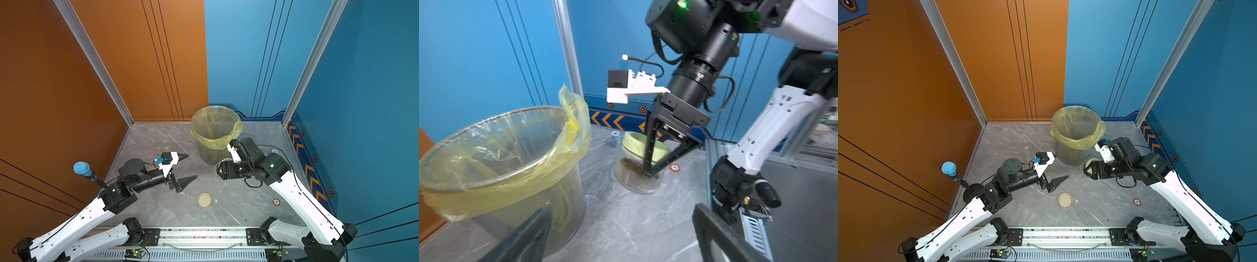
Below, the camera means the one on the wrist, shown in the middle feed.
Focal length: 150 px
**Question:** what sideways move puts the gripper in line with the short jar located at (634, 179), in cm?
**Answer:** From here, 1.5 cm right.

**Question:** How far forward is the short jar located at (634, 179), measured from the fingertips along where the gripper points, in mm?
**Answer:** Roughly 100 mm ahead of the tips.

